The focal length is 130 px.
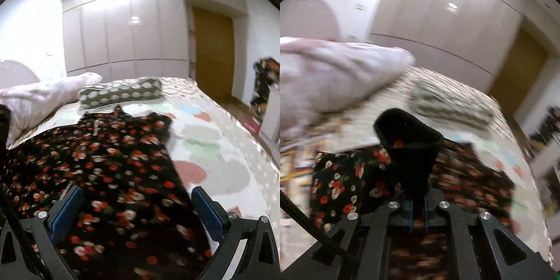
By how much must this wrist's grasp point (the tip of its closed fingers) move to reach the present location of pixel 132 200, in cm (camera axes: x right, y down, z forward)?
(-1.0, 4.6, 5.6)

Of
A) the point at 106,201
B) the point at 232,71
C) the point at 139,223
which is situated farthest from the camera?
the point at 232,71

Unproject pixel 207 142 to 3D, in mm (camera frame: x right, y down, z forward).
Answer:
(180, 4, 320)

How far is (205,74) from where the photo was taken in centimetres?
235.2

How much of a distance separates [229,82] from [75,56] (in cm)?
324.8

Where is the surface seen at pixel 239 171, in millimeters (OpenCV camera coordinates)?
(221, 65, 227)

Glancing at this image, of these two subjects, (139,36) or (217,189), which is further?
(139,36)

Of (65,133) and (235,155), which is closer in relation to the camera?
(235,155)

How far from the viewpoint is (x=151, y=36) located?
5.289ft

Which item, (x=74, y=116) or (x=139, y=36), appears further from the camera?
(x=139, y=36)

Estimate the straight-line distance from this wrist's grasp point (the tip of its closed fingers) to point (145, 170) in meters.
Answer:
0.09

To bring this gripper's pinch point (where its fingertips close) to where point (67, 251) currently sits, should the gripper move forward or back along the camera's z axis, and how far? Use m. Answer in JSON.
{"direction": "back", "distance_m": 0.021}

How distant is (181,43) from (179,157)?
216.6cm

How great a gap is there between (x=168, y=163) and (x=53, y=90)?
0.73 metres

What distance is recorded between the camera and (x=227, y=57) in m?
2.05

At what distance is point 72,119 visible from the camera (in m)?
0.54

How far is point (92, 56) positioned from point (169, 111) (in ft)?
6.78

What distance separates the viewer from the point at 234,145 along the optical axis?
0.30m

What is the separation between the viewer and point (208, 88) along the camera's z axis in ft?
8.25

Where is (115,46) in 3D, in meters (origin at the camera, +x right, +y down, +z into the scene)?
(-0.377, -1.528, 1.726)

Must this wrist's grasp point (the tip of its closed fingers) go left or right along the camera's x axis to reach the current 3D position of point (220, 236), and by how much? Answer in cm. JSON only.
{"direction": "right", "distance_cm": 5.2}

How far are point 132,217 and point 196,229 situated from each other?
8.8cm

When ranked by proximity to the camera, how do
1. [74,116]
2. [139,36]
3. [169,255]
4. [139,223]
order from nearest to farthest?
[169,255], [139,223], [74,116], [139,36]

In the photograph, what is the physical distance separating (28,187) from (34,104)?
486 millimetres

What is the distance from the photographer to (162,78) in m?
1.21

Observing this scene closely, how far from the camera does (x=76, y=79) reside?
83.2 centimetres

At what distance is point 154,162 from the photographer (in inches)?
9.31
